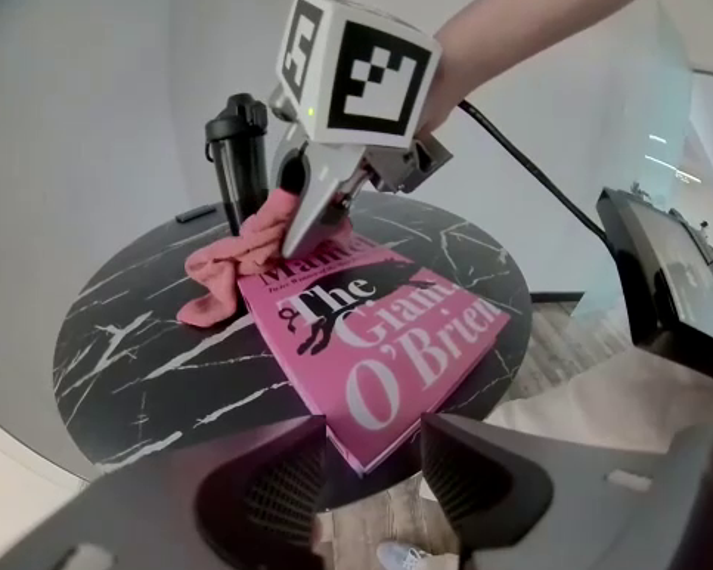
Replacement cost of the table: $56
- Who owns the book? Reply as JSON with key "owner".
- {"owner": "can't tell from the photo"}
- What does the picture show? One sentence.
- A hand-held gripper with a marker cube holds a pink cloth over a pink book on a round black marble-patterned table, with a dark bottle behind.
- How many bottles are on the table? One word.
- One
- Guess how far the pink book at (374, 335) is from the lens.
- Looks like 13 cm.
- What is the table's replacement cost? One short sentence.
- The replacement cost is $56.
